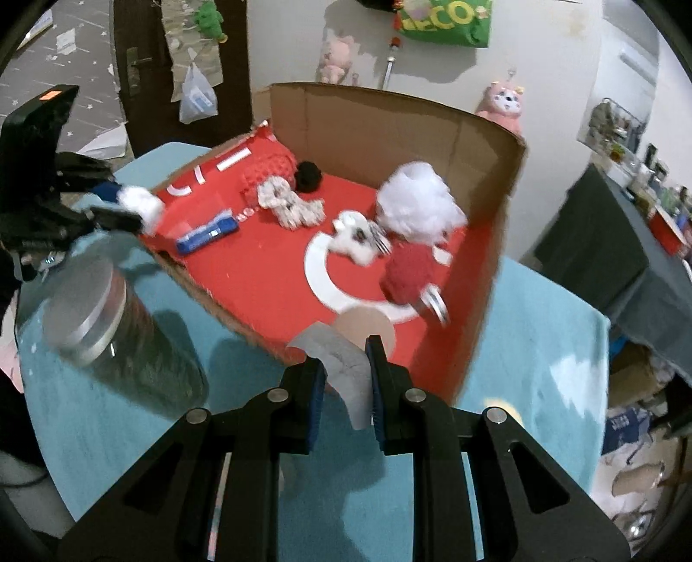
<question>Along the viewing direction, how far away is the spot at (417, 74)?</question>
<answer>approx. 84.2 centimetres</answer>
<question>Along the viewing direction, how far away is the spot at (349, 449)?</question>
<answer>approx. 15.4 centimetres</answer>
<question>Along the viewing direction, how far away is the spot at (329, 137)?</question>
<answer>approx. 33.2 centimetres</answer>
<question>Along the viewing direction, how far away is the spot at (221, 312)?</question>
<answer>approx. 17.6 centimetres</answer>
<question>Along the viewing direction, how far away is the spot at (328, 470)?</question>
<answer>approx. 14.3 centimetres</answer>
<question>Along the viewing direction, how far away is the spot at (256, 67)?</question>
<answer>approx. 116.8 centimetres</answer>
